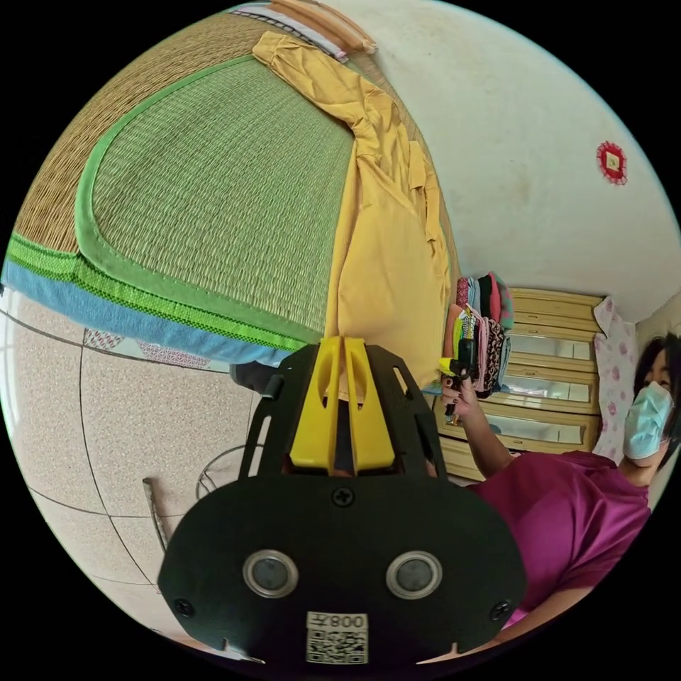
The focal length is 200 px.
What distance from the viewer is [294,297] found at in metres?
0.19

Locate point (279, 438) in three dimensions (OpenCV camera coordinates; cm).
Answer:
(-2.3, 3.4, 6.7)

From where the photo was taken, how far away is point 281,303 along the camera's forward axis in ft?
0.58

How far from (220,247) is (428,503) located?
18.7 centimetres

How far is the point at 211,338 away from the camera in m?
0.14

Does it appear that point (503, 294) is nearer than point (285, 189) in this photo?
No

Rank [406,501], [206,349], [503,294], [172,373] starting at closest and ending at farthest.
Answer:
[406,501] → [206,349] → [172,373] → [503,294]

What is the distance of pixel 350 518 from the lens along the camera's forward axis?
0.137 ft

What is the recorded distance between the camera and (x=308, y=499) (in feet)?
0.15

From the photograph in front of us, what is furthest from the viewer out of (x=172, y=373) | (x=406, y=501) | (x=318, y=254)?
(x=172, y=373)

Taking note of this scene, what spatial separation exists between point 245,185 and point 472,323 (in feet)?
3.56

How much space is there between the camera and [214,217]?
0.378ft

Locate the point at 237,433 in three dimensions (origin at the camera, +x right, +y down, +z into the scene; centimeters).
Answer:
(-43.8, 35.8, 72.4)

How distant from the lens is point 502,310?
1.18 m

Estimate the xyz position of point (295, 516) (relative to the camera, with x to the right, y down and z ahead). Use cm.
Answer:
(-1.3, 4.6, 4.1)

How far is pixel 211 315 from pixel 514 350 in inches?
87.98

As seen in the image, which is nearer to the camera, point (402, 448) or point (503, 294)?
point (402, 448)

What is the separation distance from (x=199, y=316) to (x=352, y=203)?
23.3 cm

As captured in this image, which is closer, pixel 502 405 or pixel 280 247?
pixel 280 247

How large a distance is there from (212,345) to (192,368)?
23.08 inches

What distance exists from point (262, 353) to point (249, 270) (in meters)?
0.08

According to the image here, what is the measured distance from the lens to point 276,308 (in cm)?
17.3

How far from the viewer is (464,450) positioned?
5.503 feet
